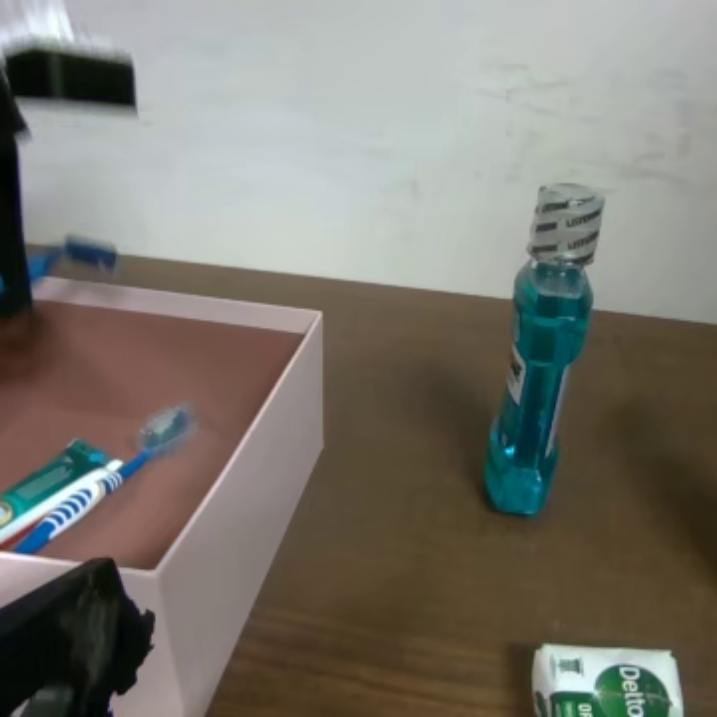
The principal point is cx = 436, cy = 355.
in camera coordinates (x forward, y left, z up), what is the position of the soap bar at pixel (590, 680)? use centimeters.
Answer:
(24.1, -5.8, -12.2)
Using the camera's axis convention (x forward, y left, z up), give the vector in centimeters that goes from the gripper's fingertips to the blue bottle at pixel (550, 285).
Answer:
(20.5, -5.3, 6.7)
